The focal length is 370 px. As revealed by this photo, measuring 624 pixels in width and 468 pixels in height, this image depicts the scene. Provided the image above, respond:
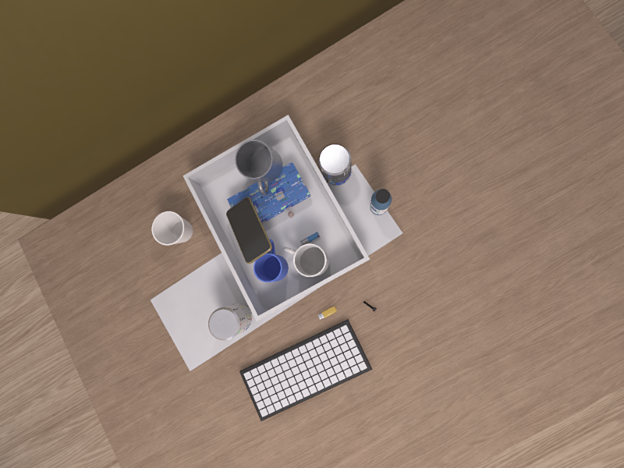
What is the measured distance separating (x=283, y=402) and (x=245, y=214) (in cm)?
46.5

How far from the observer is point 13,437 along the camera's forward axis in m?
1.619

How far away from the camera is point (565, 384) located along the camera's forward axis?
2.768 feet

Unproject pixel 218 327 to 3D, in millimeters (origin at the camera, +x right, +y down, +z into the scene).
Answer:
(-210, 210, 833)

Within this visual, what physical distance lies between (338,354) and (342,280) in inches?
7.03

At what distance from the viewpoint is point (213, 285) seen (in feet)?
3.139

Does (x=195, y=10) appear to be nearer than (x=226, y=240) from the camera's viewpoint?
Yes

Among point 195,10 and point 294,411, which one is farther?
point 294,411

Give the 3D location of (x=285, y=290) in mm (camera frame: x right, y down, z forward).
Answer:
(-66, 143, 931)

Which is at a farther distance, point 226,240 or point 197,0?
point 226,240

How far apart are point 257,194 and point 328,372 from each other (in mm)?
467

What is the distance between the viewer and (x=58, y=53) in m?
0.711

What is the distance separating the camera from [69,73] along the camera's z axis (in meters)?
0.764

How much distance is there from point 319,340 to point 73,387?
1335mm

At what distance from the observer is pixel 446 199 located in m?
0.912

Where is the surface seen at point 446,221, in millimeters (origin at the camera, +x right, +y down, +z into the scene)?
(331, -32, 907)

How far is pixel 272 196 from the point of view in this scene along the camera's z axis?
0.905 metres

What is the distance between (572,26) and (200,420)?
1.354 metres

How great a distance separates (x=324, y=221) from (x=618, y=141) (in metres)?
0.727

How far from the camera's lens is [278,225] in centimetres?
94.9

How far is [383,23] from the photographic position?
97.3 cm
